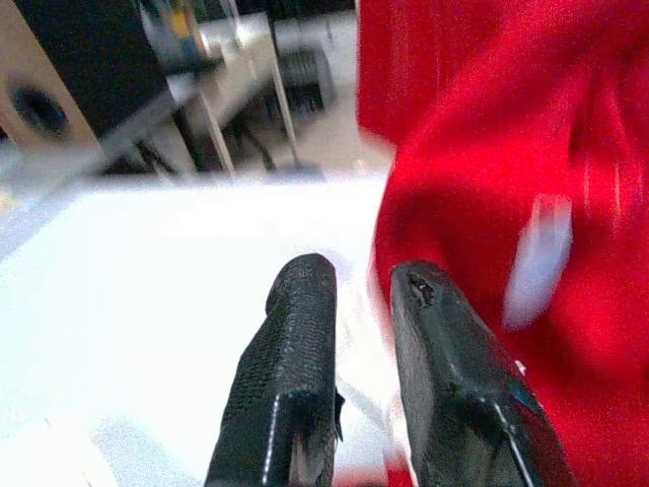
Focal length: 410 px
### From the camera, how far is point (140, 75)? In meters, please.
Its depth is about 0.875 m.

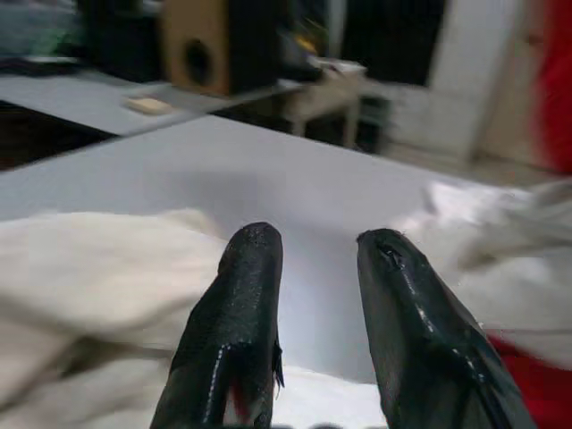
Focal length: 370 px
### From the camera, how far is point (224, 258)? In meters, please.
Its depth is about 0.081 m.

